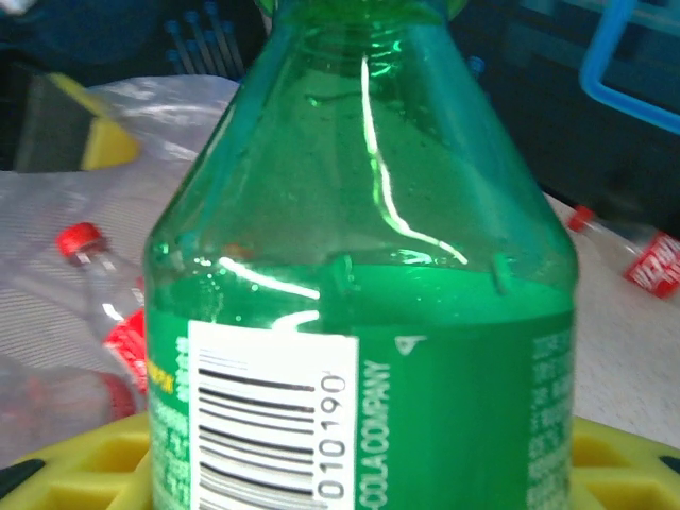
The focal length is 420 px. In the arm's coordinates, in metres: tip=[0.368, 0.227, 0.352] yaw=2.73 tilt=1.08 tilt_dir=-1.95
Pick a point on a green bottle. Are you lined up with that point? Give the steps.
Green bottle: at (361, 320)
Where the gripper would land, going straight down: (347, 413)
Gap right in the image ≈ 0.006 m
Gap up in the image ≈ -0.006 m (measured in the arm's xy plane; from this camera angle, the point appears above the landing spot)
Image right, in the arm's axes = (cos(yaw), sin(yaw)) = (cos(2.73), sin(2.73)) = (-0.916, 0.400)
Image up, in the arm's axes = (-sin(yaw), cos(yaw)) = (-0.400, -0.916)
Move = gap right × image right + gap up × image up = 0.006 × (-0.916, 0.400) + (-0.006) × (-0.400, -0.916) = (-0.003, 0.008) m
Goal = tip + move = (0.368, 0.227) + (-0.003, 0.008) = (0.365, 0.235) m
Length of the move = √((-0.003)² + 0.008²) = 0.009 m
Lined up (within 0.02 m)? 0.009 < 0.02, so yes
